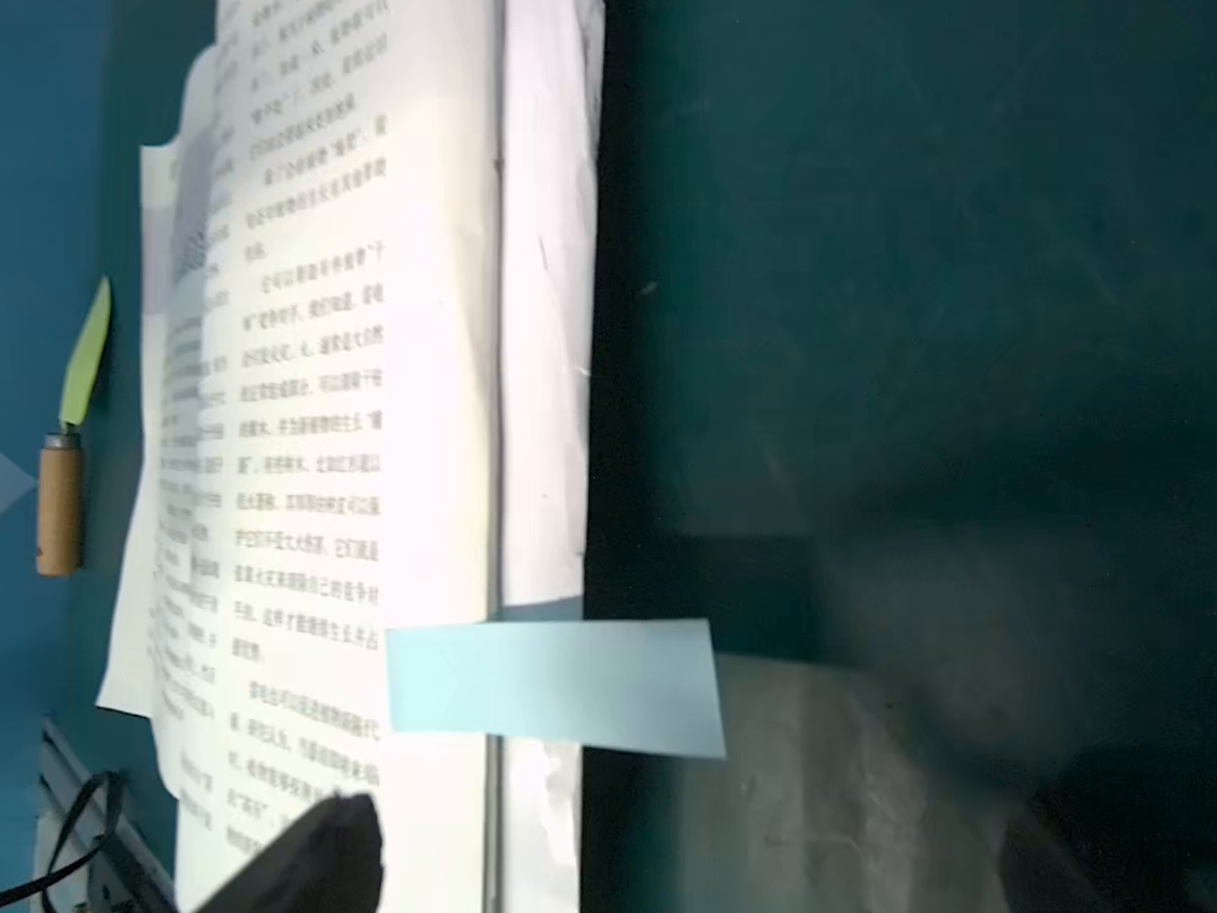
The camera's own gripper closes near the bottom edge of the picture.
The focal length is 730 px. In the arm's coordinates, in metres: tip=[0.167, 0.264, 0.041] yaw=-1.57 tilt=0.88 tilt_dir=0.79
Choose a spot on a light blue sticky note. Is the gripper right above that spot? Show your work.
Light blue sticky note: pixel (582, 681)
Where the gripper would land: (813, 790)
Error right in the picture ≈ -0.025 m
Error up in the picture ≈ 0.017 m
Picture right, in the arm's axes = (cos(yaw), sin(yaw)) = (cos(-1.57), sin(-1.57)) = (0.001, -1.000)
Picture up, in the arm's axes = (-sin(yaw), cos(yaw)) = (1.000, 0.001)
Move = error right × picture right + error up × picture up = -0.025 × (0.001, -1.000) + 0.017 × (1.000, 0.001) = (0.017, 0.025) m
Target = tip + move = (0.167, 0.264) + (0.017, 0.025) = (0.184, 0.289) m
Length of the move = √(0.017² + 0.025²) = 0.030 m
Lined up (within 0.02 m)? 0.030 ≥ 0.02, so no
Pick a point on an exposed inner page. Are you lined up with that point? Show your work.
Exposed inner page: pixel (330, 439)
Where the gripper would land: (813, 790)
Error right in the picture ≈ -0.107 m
Error up in the picture ≈ 0.058 m
Picture right, in the arm's axes = (cos(yaw), sin(yaw)) = (cos(-1.57), sin(-1.57)) = (0.001, -1.000)
Picture up, in the arm's axes = (-sin(yaw), cos(yaw)) = (1.000, 0.001)
Move = error right × picture right + error up × picture up = -0.107 × (0.001, -1.000) + 0.058 × (1.000, 0.001) = (0.058, 0.107) m
Target = tip + move = (0.167, 0.264) + (0.058, 0.107) = (0.225, 0.371) m
Length of the move = √(0.058² + 0.107²) = 0.122 m
Lined up (within 0.02 m)? 0.122 ≥ 0.02, so no
